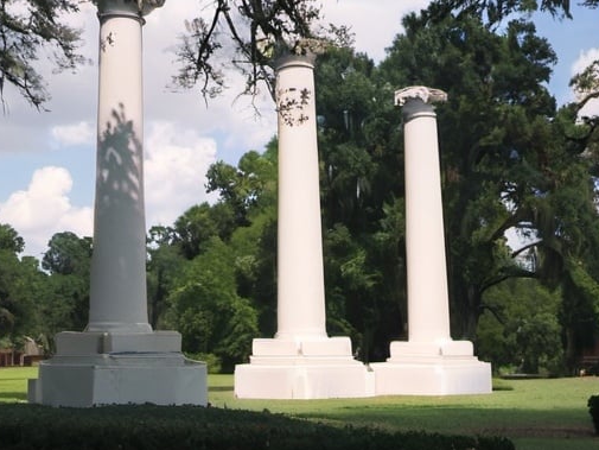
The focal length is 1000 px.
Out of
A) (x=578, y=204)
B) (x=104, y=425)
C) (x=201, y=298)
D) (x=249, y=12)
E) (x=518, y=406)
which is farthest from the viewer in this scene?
(x=201, y=298)

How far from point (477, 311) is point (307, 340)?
24.7 m

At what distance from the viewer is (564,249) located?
51.5 metres

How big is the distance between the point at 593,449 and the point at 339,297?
39574mm

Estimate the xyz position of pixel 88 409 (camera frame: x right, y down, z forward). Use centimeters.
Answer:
(-276, 240, 1321)

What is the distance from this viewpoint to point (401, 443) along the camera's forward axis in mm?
10305

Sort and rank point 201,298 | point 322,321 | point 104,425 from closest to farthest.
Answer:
point 104,425 → point 322,321 → point 201,298

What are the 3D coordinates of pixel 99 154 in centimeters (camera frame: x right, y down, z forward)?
(-485, -169, 2434)

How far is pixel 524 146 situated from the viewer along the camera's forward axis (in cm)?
5155

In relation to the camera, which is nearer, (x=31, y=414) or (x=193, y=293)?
(x=31, y=414)

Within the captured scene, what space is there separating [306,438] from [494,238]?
43.5 m

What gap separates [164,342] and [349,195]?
113 feet

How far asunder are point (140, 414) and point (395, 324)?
158ft

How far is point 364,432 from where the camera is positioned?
10.8m

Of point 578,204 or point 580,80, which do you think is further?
point 578,204

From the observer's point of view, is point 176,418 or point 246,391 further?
point 246,391

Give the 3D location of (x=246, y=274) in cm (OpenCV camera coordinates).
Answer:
(-324, 303, 6123)

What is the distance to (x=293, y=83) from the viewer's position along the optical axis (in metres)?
33.4

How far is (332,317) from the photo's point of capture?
181 feet

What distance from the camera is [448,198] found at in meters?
52.0

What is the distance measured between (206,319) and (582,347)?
25.1 m

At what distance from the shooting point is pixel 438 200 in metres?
36.8

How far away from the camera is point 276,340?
32936 mm
